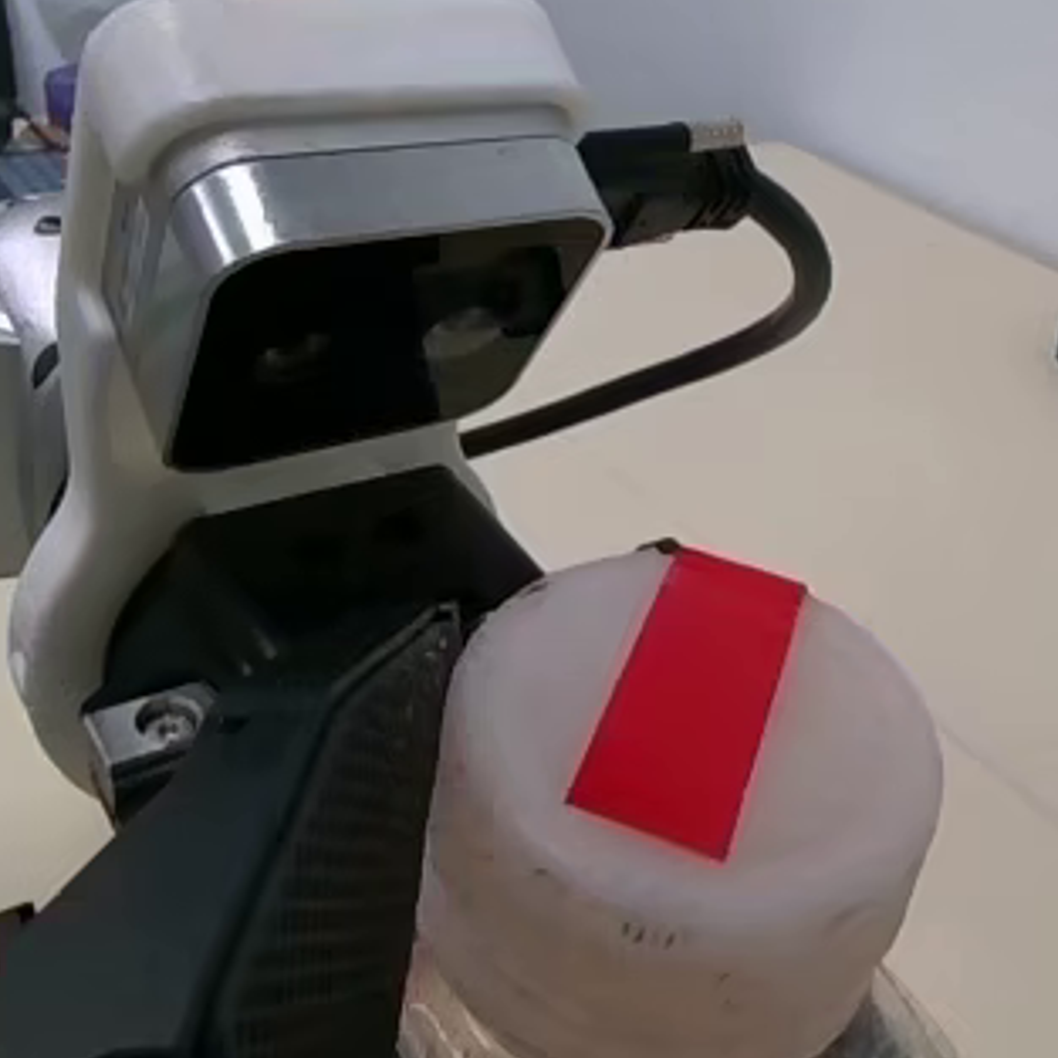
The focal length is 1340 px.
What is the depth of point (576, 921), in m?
0.10
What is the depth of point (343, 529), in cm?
17.0
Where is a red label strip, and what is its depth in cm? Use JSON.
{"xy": [667, 762], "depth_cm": 10.3}
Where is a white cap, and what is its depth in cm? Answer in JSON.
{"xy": [647, 971], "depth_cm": 9.7}
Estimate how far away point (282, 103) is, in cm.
12.1
